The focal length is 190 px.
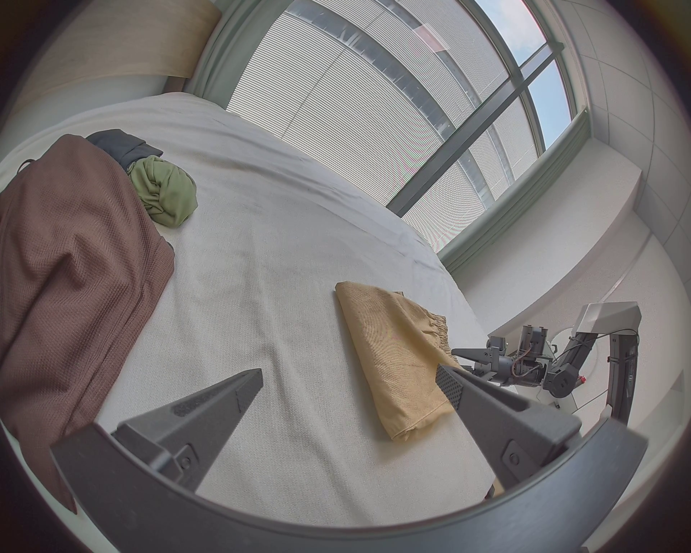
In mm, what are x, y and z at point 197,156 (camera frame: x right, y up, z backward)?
(-315, 257, -288)

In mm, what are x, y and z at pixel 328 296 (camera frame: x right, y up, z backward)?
(-27, -30, -297)

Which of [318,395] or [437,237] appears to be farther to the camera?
[437,237]

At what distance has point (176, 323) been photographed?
13.5cm

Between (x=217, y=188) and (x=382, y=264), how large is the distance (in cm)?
42.9

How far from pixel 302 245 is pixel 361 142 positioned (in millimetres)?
1101

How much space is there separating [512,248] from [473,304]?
71.2 centimetres

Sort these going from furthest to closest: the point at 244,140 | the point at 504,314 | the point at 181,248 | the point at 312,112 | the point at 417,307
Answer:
the point at 504,314 → the point at 312,112 → the point at 244,140 → the point at 417,307 → the point at 181,248

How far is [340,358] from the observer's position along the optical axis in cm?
23.4

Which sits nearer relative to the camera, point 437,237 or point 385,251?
point 385,251

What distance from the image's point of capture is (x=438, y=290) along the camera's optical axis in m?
0.74

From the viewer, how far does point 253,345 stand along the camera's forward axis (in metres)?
0.18

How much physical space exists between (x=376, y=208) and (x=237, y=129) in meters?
0.79

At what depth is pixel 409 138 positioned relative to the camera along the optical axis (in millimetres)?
1078

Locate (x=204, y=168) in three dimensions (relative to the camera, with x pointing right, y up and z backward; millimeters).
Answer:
(-281, 216, -283)

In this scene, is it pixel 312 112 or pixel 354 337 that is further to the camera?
pixel 312 112

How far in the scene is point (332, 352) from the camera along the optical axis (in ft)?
0.76

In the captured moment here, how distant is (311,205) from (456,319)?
65.8cm

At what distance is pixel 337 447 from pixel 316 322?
154mm

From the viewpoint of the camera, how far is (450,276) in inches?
46.82

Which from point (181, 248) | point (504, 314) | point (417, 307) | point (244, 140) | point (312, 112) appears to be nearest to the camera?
point (181, 248)

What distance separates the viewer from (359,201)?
0.86m

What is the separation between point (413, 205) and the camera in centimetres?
138.1
